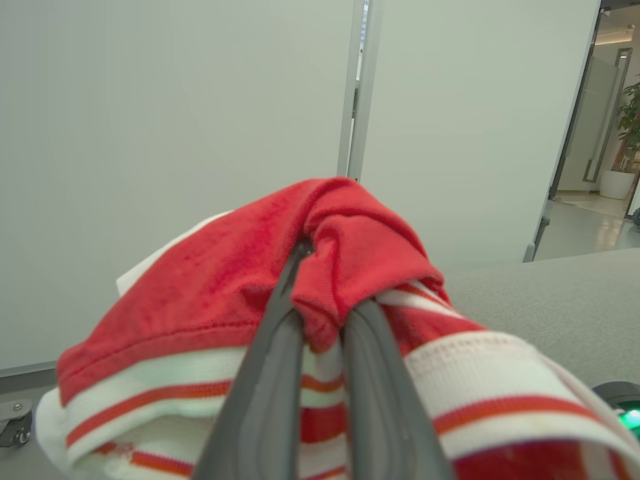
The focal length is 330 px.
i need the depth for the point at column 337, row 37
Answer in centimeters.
77.1 cm
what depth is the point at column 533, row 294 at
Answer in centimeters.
62.5 cm
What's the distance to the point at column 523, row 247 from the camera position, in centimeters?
145.0 cm
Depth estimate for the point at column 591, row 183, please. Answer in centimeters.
418.6 cm
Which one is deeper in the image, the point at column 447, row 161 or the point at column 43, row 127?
the point at column 447, row 161
